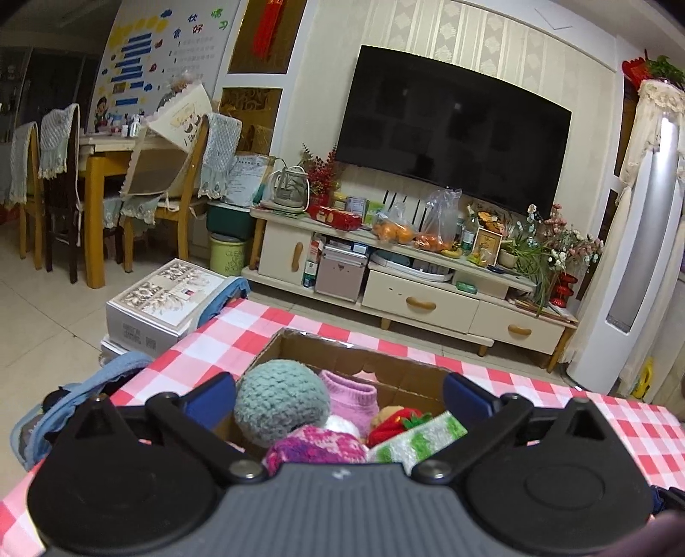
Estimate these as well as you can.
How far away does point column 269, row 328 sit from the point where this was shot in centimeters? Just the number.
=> 49.7
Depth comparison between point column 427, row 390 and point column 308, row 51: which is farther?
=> point column 308, row 51
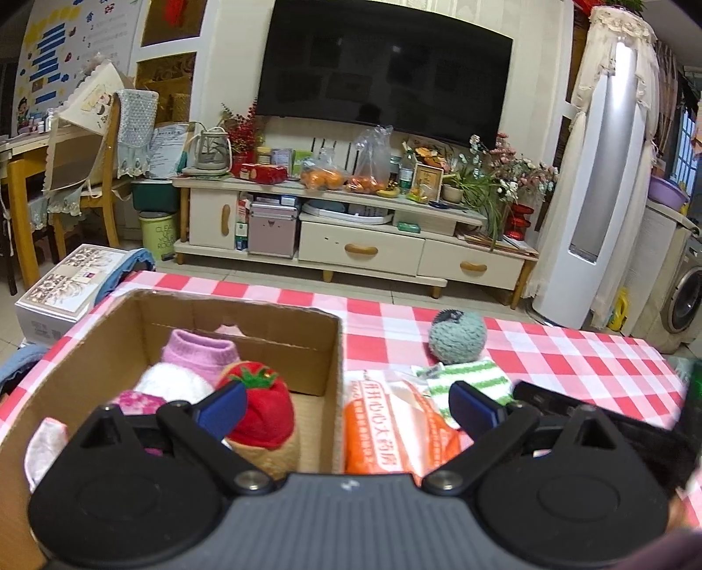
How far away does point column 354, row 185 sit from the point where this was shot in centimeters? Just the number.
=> 121.9
